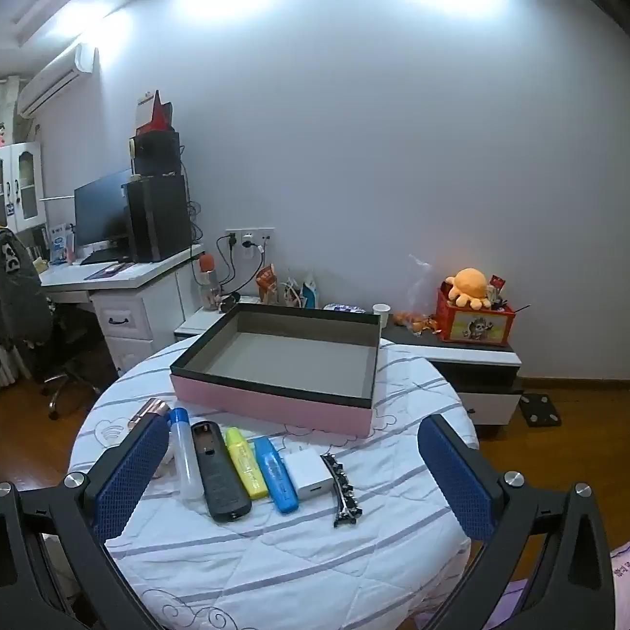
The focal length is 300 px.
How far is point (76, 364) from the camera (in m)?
1.570
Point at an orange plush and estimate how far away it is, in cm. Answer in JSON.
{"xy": [470, 285], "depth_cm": 101.1}
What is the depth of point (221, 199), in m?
1.295
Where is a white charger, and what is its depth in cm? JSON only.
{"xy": [311, 478], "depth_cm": 27.5}
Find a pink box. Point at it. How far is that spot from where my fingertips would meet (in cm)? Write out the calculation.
Where the fingertips would meet: at (293, 414), depth ≈ 12.9 cm
Pink box: at (273, 364), depth ≈ 49.2 cm
Ahead = object depth - fingertip depth = 49.2 - 12.9 = 36.3 cm
Right of the fingertips ≈ -3.0 cm
Down from the fingertips ≈ 1.6 cm
Straight-line distance = sqrt(ahead^2 + right^2 + down^2) = sqrt(36.3^2 + (-3.0)^2 + 1.6^2) = 36.5 cm
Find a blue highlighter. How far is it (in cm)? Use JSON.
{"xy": [271, 464], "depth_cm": 30.1}
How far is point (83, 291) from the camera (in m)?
1.046
